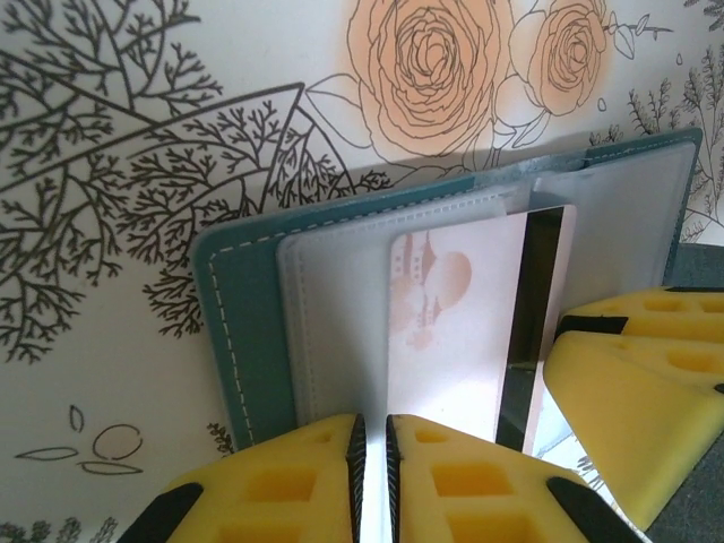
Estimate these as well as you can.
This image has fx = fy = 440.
> Estimate the camera's range to point <419, 88>. Roughly is fine.
8 centimeters.
> Where along the depth axis is point <625, 68>, counting from the camera? Roughly is fine.
12 centimeters.
> Estimate the camera's range to point <585, 149>. Roughly is fine.
12 centimeters.
> point <274, 345> further than 11 centimeters from cam
(Y/N)
N.
> Give me the depth of point <528, 489>. Roughly is fine.
6 centimeters.
> How far from the camera would you say point <684, 316> is? Roughly is fine.
11 centimeters.
> If I'm looking through this camera, how far away is point <450, 92>? Roughly is fine.
9 centimeters.
> What is the true 3D distance from point <528, 489> to point <684, 316>? Roughly is fine.
8 centimeters.
